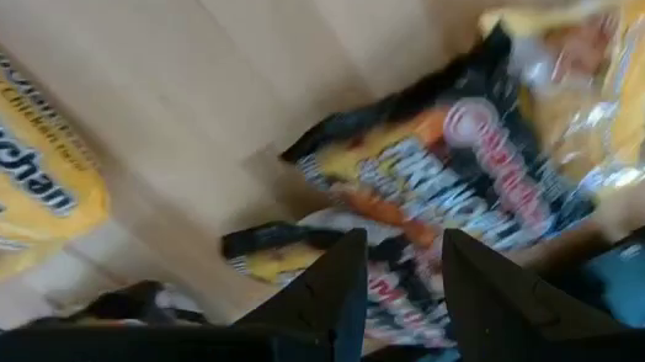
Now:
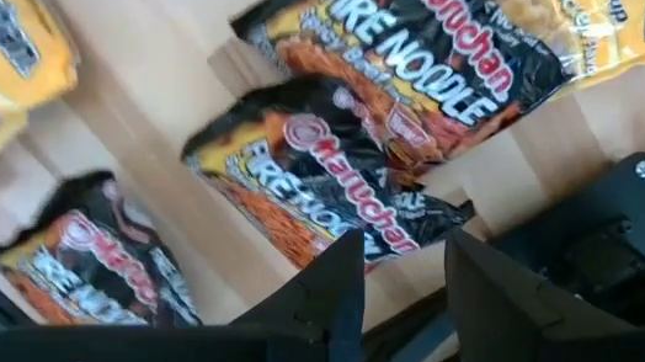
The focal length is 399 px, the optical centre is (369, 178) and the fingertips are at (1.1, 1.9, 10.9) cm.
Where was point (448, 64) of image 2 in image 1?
[498, 209]
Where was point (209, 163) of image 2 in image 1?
[259, 272]
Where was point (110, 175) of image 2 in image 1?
[161, 286]
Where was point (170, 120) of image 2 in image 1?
[205, 211]
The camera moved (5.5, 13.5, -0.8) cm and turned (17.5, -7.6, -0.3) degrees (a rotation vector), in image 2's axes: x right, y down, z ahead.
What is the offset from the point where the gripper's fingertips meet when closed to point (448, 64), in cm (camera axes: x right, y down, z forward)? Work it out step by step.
Same point in image 1: (498, 209)
Lens distortion: small
With the camera's turn undone = (498, 209) rotated by (-17.5, 7.6, 0.3) degrees = (572, 346)
Disparity in y = 346 - 64 = 282 px
Pixels from centre = 346 - 178 = 168 px
Depth = (focal length · move down - pixels from centre · move ahead) / disparity = (399 · 13.5 - 168 · (-0.8)) / 282 = (5386.5 - (-134.4)) / 282 = 5520.9 / 282 = 19.6 cm
Right of the camera = (x - centre x) · depth / focal length = (448 - 369) · 19.6 / 399 = 3.9 cm
Down from the camera = (y - centre y) · depth / focal length = (64 - 178) · 19.6 / 399 = -5.6 cm
From the fingertips = (right, down, depth) - fingertips = (3.9, -5.6, 19.6) - (1.1, 1.9, 10.9) = (2.8, -7.5, 8.7) cm
Between the fingers? no
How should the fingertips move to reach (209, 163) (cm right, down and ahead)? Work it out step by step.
Same point in image 1: (259, 272)
Lens distortion: small
With the camera's turn undone = (259, 272) rotated by (-17.5, 7.6, 0.3) degrees = (303, 410)
Disparity in y = 410 - 163 = 247 px
Pixels from centre = 410 - 178 = 232 px
Depth = (focal length · move down - pixels from centre · move ahead) / disparity = (399 · 13.5 - 232 · (-0.8)) / 247 = (5386.5 - (-185.6)) / 247 = 5572.1 / 247 = 22.6 cm
Right of the camera = (x - centre x) · depth / focal length = (209 - 369) · 22.6 / 399 = -9.1 cm
Down from the camera = (y - centre y) · depth / focal length = (163 - 178) · 22.6 / 399 = -0.8 cm
From the fingertips = (right, down, depth) - fingertips = (-9.1, -0.8, 22.6) - (1.1, 1.9, 10.9) = (-10.2, -2.7, 11.7) cm
Between the fingers? no
